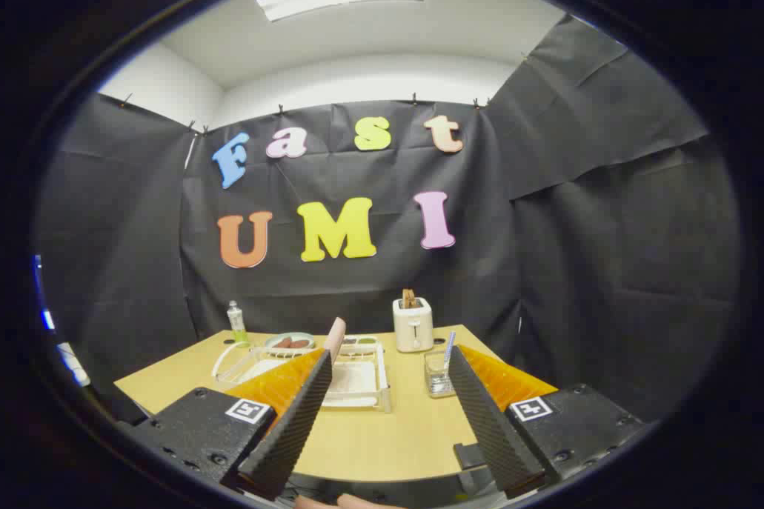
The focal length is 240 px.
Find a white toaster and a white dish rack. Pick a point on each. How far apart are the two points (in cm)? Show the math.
White toaster: at (412, 324), depth: about 71.3 cm
White dish rack: at (355, 381), depth: about 52.8 cm
Difference in the image plane: about 20.1 cm
Depth difference = 71.3 - 52.8 = 18.5 cm
Distance = sqrt(difference in the image plane^2 + depth difference^2) = sqrt(20.1^2 + 18.5^2) = 27.3 cm
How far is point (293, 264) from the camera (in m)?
1.034
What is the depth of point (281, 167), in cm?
103.4
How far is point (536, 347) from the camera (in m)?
0.924
